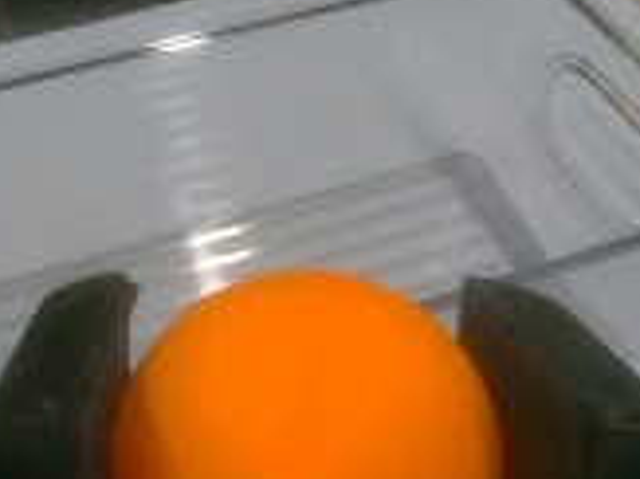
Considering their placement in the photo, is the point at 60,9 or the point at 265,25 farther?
the point at 60,9

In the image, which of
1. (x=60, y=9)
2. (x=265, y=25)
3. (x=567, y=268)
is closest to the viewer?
(x=567, y=268)

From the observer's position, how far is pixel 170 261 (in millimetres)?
257

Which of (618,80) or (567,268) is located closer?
(567,268)

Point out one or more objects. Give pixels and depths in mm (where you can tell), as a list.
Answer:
- tray (638, 107): 229 mm
- ball (300, 461)

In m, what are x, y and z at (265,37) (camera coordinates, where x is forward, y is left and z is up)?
(0.225, 0.015, 0.053)

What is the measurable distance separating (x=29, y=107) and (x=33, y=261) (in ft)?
0.20

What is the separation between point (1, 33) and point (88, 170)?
1158 millimetres

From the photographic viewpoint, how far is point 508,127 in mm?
279

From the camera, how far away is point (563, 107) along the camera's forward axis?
10.05 inches

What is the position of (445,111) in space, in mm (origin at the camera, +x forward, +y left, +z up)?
(282, -39, 40)

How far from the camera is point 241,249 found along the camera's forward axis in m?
0.26

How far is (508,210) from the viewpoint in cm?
28.5

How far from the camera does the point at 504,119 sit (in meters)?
0.28

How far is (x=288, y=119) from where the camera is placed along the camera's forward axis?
25.4 centimetres

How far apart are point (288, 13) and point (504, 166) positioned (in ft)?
0.35

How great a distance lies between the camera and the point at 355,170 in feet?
0.94

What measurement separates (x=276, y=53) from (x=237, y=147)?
0.04 m
